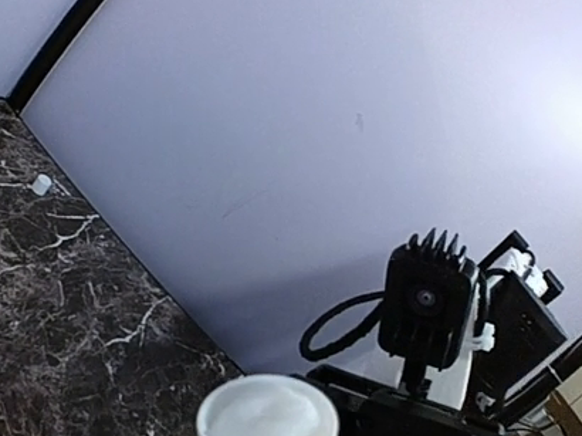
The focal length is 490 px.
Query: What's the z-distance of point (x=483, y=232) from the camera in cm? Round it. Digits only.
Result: 70
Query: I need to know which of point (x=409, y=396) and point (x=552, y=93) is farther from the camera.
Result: point (x=552, y=93)
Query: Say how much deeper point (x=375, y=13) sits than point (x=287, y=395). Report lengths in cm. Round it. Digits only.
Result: 63
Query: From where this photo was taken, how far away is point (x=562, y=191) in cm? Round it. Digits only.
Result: 67
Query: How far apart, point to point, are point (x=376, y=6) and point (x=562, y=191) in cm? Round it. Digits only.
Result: 40
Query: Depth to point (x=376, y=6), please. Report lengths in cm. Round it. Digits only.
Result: 70
